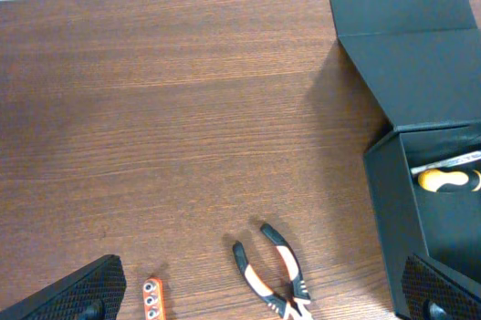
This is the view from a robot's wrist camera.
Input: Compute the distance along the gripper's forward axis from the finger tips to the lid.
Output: 27.1 centimetres
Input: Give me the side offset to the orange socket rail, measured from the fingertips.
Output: left by 11.6 centimetres
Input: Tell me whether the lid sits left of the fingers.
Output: no
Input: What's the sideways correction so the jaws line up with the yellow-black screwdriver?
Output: right by 23.0 centimetres
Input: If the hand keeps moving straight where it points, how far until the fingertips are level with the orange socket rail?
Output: 14.0 centimetres
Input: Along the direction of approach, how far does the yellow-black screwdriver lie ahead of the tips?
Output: 21.8 centimetres
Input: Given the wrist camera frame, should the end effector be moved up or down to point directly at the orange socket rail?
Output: down
